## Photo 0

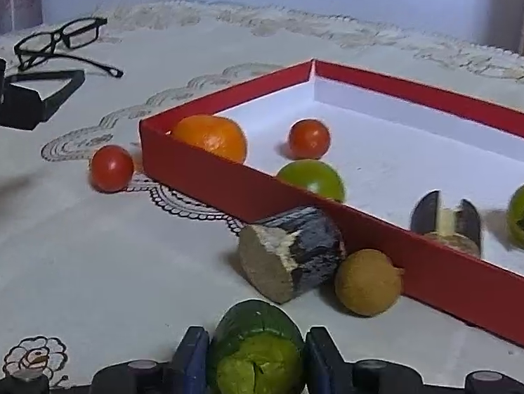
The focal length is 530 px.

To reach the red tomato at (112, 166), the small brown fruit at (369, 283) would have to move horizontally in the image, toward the left.
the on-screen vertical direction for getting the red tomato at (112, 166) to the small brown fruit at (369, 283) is down
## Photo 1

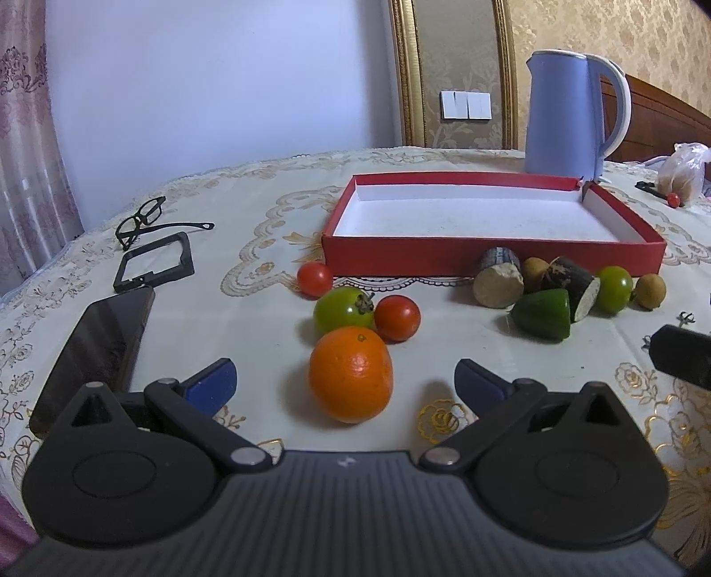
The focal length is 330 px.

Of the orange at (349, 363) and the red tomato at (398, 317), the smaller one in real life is the red tomato.
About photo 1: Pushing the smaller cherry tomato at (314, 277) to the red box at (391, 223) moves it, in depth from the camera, farther
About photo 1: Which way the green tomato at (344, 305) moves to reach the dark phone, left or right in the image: left.
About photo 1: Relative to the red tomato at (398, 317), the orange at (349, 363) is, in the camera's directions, 1.1 in left, 0.5 in down and 2.1 in back.
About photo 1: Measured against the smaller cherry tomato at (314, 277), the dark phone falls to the left in the image.
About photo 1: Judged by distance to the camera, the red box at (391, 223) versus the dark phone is farther.
